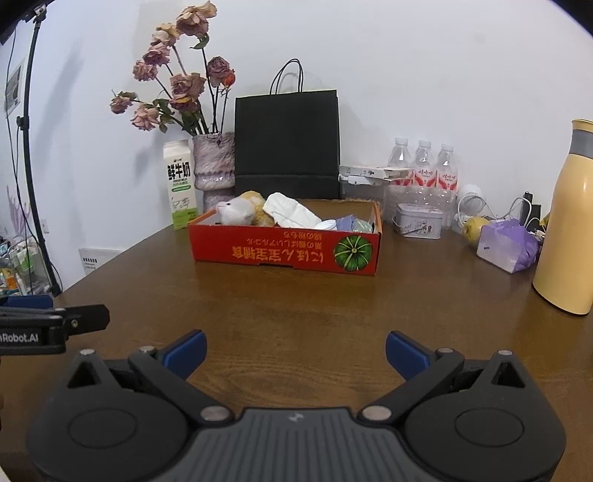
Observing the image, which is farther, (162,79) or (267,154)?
(162,79)

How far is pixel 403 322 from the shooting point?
314mm

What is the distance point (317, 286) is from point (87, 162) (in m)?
1.13

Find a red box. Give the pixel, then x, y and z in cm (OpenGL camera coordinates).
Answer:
(282, 252), at (-2.4, 2.4, -43.9)

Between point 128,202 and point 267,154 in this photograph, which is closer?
point 267,154

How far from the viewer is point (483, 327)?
0.29 metres

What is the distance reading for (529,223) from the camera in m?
0.55

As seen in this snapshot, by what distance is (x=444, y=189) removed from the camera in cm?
60.0

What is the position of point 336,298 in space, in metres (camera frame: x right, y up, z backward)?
(0.052, -0.041, -0.368)

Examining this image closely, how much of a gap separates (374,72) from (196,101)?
450mm

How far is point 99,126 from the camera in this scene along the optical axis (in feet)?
2.53

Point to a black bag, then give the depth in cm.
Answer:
[287,143], 58.9 cm

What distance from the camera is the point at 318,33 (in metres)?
0.53

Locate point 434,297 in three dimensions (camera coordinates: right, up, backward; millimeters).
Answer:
(196, -43, -358)

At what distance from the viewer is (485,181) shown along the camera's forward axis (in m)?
0.60

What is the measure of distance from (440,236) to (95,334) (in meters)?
0.70

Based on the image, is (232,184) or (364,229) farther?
(232,184)

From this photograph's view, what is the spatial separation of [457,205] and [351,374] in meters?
0.59

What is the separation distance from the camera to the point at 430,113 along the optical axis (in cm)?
57.1
